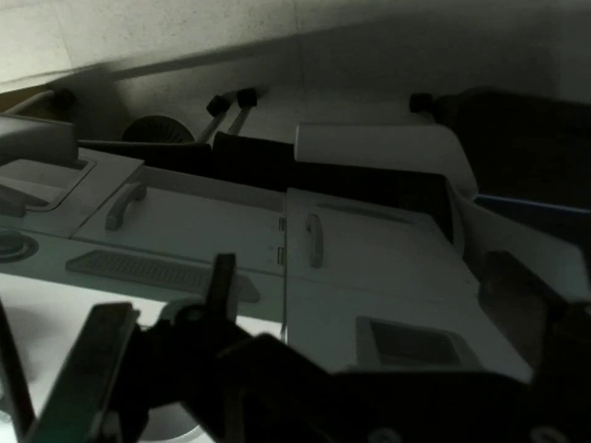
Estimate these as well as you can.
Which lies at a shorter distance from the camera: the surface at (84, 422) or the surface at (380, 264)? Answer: surface at (84, 422)
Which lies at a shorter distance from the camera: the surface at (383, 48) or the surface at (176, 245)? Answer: surface at (176, 245)
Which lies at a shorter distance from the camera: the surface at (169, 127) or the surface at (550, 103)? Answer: surface at (550, 103)
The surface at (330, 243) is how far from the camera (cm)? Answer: 60.7
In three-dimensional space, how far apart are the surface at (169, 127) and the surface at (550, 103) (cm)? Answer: 90.8
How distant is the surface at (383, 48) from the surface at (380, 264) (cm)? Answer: 76.5
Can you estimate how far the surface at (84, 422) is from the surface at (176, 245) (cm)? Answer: 44.3
